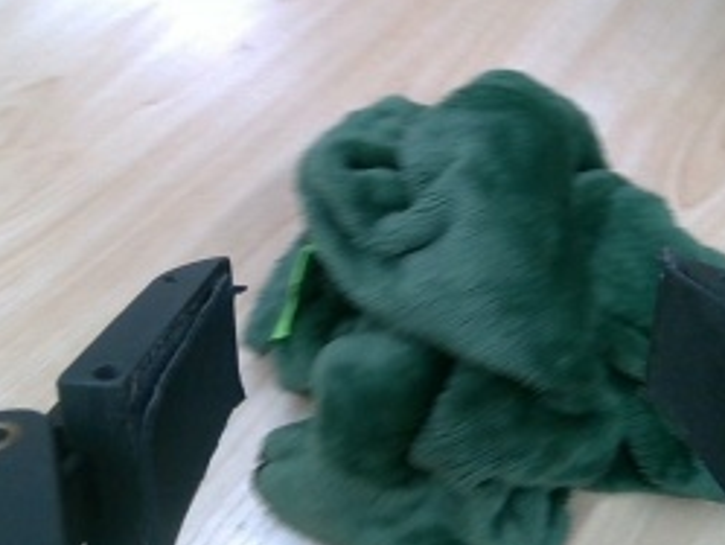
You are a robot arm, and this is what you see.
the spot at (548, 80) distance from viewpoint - 0.295 metres
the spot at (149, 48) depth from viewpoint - 0.317 metres
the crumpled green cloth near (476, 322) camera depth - 0.164 metres
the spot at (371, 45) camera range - 0.311 metres
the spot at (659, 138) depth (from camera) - 0.277 metres
